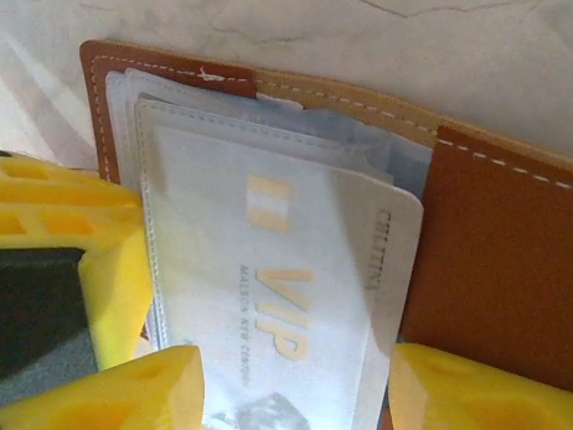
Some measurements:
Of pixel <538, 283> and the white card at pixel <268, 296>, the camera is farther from the white card at pixel <268, 296>.
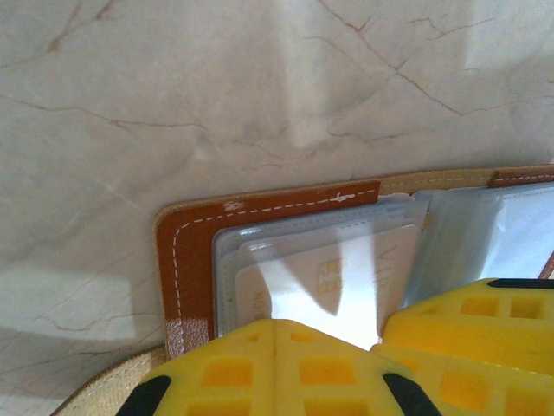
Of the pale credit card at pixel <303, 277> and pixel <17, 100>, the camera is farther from the pale credit card at pixel <303, 277>.
